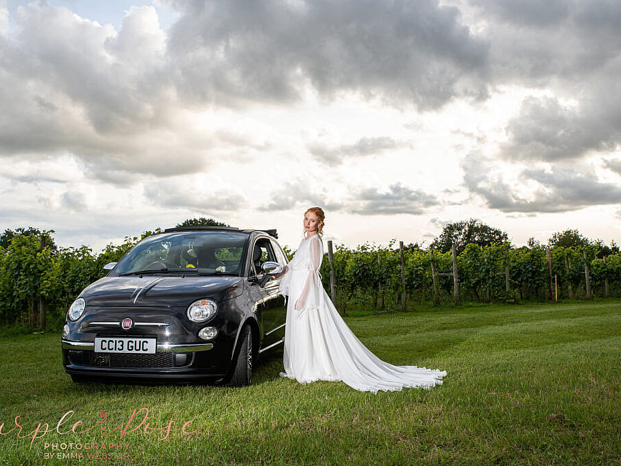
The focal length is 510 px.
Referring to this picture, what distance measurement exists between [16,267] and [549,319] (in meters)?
14.1

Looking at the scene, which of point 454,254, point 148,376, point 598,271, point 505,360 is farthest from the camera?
point 598,271

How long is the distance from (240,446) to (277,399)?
49.9 inches

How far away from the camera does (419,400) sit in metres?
4.91

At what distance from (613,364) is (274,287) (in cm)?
454

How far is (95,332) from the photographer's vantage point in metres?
4.99

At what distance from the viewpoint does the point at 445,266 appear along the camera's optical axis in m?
21.5

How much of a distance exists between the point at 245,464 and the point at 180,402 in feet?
5.44

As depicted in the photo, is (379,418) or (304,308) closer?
(379,418)

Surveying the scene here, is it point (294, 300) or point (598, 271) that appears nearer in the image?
point (294, 300)

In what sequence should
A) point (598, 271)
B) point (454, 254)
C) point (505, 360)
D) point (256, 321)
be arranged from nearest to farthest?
point (256, 321) → point (505, 360) → point (454, 254) → point (598, 271)

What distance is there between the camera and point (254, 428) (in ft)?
13.3

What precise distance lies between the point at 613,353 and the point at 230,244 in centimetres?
584

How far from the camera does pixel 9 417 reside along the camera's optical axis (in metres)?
4.55

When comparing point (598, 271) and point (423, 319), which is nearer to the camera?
point (423, 319)

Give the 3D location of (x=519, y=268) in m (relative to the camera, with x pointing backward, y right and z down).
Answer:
(-22.29, 9.16, 1.57)

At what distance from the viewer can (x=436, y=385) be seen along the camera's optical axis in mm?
5494

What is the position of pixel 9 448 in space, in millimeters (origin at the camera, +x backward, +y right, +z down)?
(-3743, -2211, 1582)

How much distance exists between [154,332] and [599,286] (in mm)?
26643

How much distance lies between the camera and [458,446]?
371 centimetres

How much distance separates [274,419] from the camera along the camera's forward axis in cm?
428

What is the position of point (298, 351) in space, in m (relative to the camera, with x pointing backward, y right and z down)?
(-6.07, -0.14, 1.42)

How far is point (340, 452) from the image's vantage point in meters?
3.54
